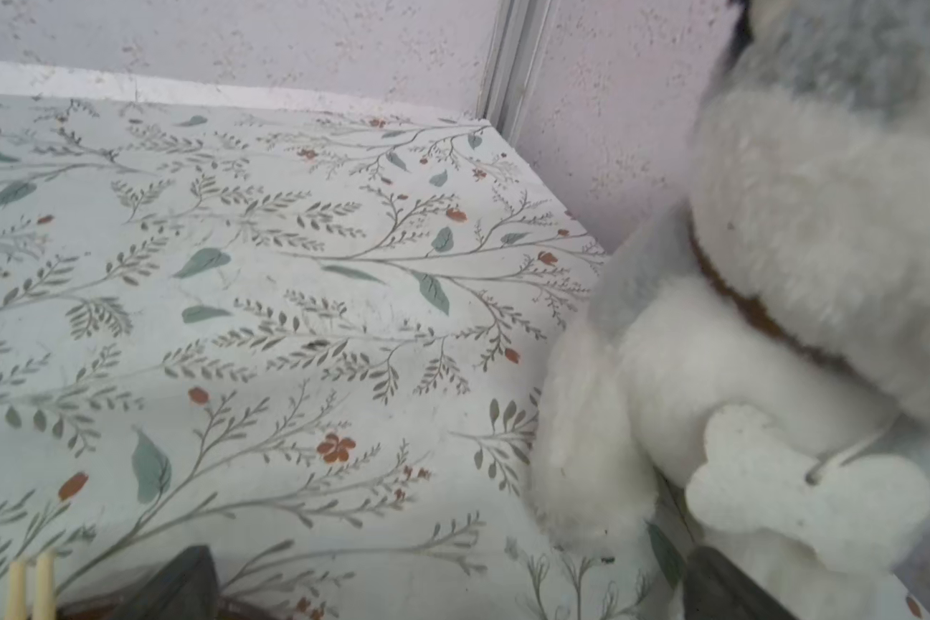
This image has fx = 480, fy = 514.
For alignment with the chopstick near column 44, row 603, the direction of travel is left.
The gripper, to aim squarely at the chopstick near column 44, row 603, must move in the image down.
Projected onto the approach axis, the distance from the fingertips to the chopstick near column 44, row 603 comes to 26 millimeters.
